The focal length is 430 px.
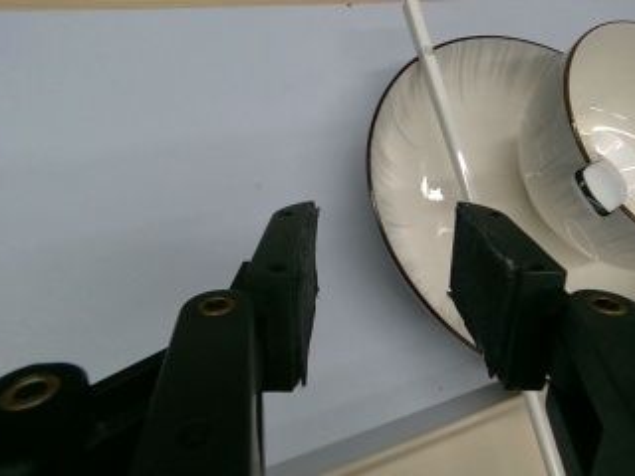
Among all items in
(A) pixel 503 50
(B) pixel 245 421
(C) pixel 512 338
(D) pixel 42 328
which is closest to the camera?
(B) pixel 245 421

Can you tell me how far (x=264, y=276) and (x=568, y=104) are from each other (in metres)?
0.14

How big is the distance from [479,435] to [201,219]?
0.504 feet

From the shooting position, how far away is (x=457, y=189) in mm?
218

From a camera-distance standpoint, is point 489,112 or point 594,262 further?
point 489,112

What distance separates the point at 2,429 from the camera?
0.06 meters

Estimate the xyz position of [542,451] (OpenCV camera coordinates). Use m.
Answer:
(0.098, 0.093, 0.178)

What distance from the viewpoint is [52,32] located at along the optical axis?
216mm

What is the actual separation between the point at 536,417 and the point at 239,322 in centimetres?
16.7

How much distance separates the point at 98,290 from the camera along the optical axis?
0.592ft

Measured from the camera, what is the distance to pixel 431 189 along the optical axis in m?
0.21

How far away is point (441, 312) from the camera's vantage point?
178 millimetres

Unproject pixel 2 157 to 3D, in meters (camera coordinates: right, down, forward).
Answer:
(-0.131, -0.034, 0.192)

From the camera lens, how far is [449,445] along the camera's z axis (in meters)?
0.17

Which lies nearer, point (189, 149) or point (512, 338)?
point (512, 338)

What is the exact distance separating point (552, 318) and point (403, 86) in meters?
0.16

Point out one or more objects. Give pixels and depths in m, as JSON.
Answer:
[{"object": "stick", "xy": [439, 90], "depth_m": 0.195}]

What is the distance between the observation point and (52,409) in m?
0.06
